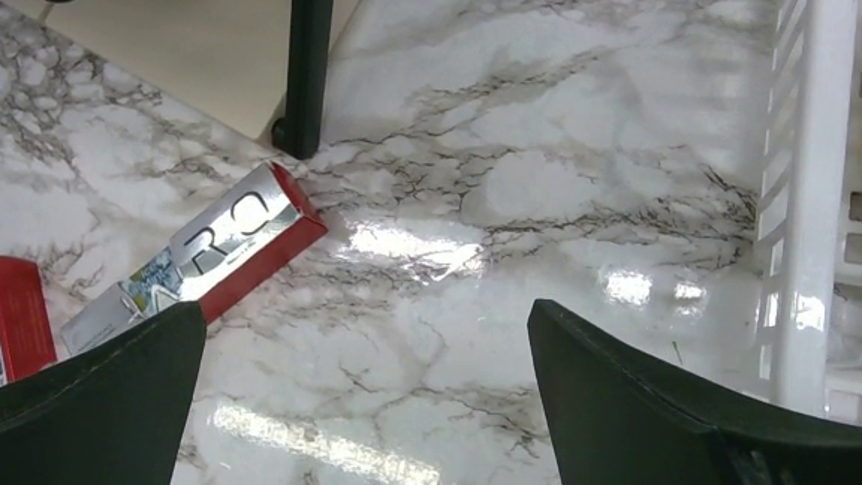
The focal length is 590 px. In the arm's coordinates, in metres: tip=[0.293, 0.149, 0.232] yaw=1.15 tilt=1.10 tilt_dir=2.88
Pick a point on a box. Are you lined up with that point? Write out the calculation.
Box: at (265, 222)
Going straight down, the gripper lands at: (483, 339)
Offset right in the image ≈ -0.123 m
Offset up in the image ≈ 0.071 m
Image right, in the arm's axes = (cos(yaw), sin(yaw)) = (cos(1.15), sin(1.15)) = (0.408, 0.913)
Image up, in the arm's axes = (-sin(yaw), cos(yaw)) = (-0.913, 0.408)
Move = offset right * image right + offset up * image up = -0.123 * (0.408, 0.913) + 0.071 * (-0.913, 0.408) = (-0.115, -0.083) m
Target = tip + move = (0.293, 0.149) + (-0.115, -0.083) = (0.178, 0.066) m
Distance to move = sqrt((-0.115)^2 + (-0.083)^2) = 0.142 m
Lined up (within 0.02 m)? 0.142 >= 0.02, so no
